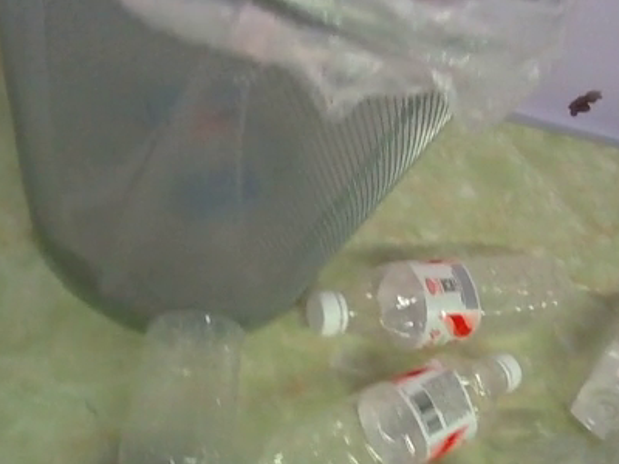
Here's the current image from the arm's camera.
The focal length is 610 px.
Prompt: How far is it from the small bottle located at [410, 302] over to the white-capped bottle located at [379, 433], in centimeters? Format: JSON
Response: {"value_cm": 10.7}

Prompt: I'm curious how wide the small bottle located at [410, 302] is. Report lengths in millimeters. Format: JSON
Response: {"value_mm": 62}

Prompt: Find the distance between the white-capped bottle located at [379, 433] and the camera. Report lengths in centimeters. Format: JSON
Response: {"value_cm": 37.2}

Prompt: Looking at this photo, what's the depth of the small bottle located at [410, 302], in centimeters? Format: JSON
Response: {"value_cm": 43.7}

